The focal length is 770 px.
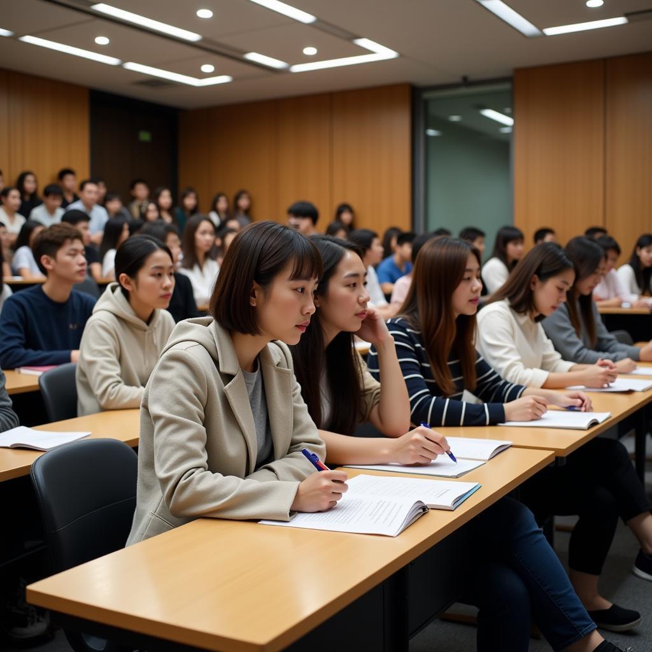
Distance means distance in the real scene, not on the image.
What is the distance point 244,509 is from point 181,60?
785cm

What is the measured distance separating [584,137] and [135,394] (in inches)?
296

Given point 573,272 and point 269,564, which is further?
point 573,272

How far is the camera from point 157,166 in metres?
11.4

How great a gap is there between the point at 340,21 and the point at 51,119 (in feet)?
14.8

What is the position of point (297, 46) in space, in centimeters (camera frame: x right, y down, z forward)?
(-29, -287, 792)

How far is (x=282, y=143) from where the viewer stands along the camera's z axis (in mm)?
10836

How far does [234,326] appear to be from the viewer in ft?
5.54

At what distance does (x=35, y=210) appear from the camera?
9.09 m

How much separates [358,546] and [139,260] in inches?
76.5

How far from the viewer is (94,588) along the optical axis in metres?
1.20

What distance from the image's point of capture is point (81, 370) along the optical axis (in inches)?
114

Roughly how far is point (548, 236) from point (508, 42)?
7.04 ft

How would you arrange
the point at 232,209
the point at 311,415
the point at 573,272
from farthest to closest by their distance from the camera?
the point at 232,209
the point at 573,272
the point at 311,415

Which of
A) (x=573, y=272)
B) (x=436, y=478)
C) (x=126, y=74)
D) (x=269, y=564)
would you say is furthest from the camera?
(x=126, y=74)

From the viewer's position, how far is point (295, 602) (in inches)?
44.1

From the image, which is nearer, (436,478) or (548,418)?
(436,478)

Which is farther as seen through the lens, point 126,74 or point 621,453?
point 126,74

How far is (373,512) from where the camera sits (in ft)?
5.04

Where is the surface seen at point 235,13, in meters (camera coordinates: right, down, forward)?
(-0.80, -2.75, 6.79)

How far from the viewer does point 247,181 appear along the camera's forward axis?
11211mm

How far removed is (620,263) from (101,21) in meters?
6.09

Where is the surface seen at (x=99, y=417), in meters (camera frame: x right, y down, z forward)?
(-0.79, 0.32, 2.68)
